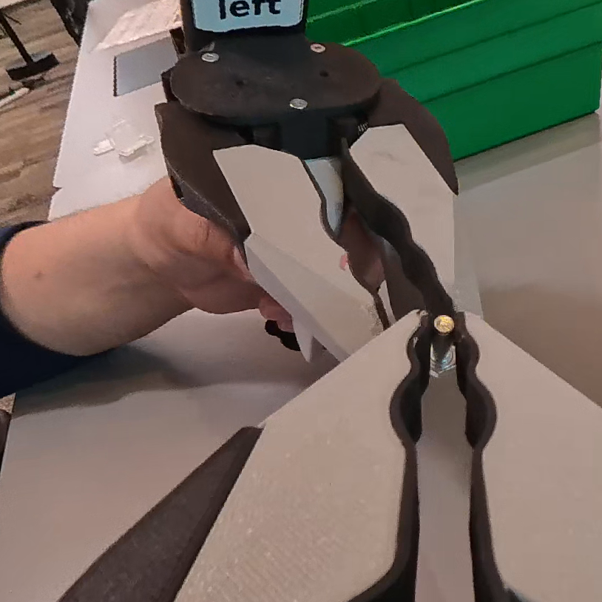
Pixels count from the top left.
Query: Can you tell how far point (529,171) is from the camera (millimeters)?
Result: 406 mm
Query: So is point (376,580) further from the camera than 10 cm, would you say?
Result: no
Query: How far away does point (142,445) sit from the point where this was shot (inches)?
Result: 12.7 in
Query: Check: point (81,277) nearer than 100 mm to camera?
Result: no
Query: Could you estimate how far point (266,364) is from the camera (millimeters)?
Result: 340 mm
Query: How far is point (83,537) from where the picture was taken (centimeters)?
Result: 28.8 cm
